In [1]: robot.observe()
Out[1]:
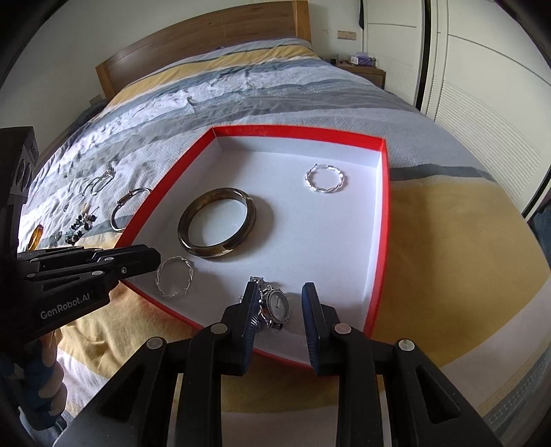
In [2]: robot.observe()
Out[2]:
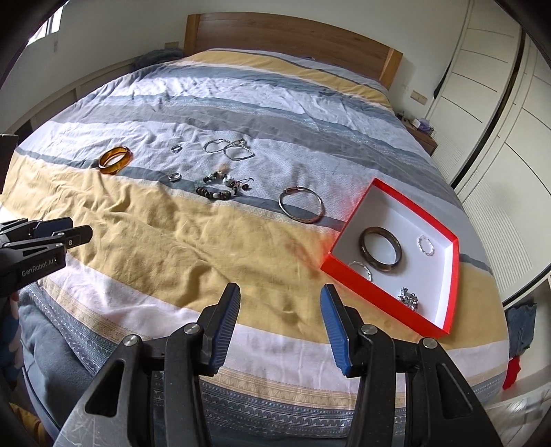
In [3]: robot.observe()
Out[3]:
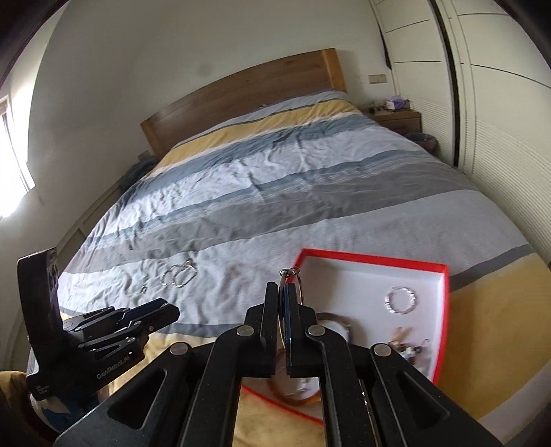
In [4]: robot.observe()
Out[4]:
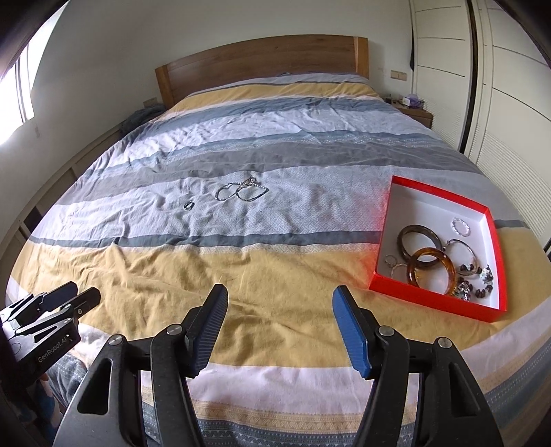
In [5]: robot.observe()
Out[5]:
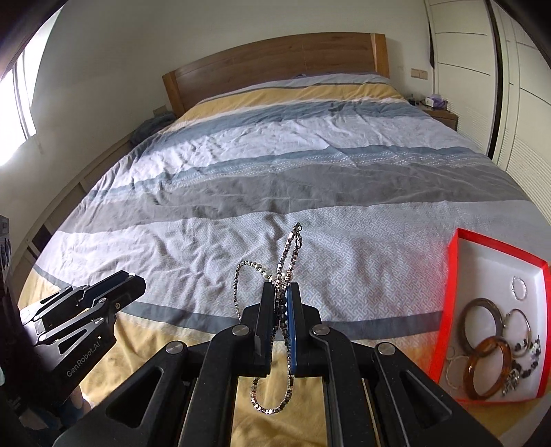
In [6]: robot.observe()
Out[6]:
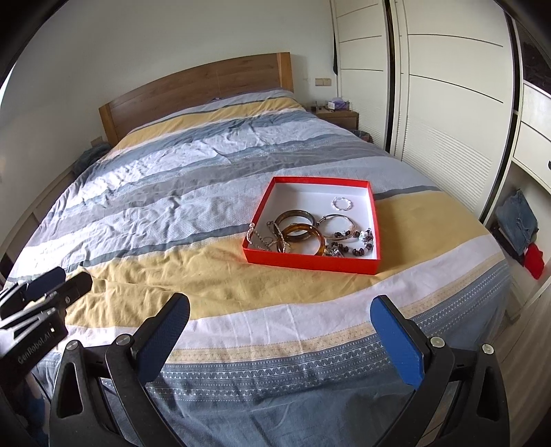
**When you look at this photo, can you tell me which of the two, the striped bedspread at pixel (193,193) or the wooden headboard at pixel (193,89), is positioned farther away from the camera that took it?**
wooden headboard

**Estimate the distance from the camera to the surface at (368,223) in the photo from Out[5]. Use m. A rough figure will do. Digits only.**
0.29

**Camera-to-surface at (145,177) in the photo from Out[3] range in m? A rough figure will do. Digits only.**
1.36

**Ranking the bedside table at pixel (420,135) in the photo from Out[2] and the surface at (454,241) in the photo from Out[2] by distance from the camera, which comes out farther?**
bedside table at pixel (420,135) in the photo from Out[2]

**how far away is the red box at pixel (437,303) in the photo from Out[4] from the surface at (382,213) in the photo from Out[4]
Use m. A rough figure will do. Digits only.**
0.17

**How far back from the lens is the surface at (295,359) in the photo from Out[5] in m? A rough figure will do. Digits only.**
0.06

